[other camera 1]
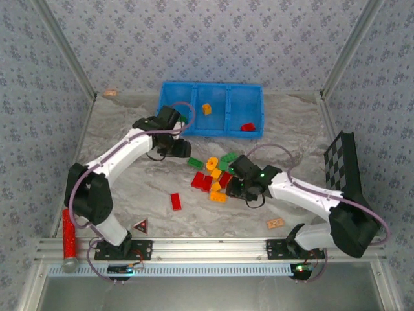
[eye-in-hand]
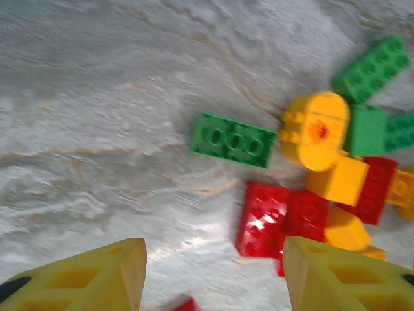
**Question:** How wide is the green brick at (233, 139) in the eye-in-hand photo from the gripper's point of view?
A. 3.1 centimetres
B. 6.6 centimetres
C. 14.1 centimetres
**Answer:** A

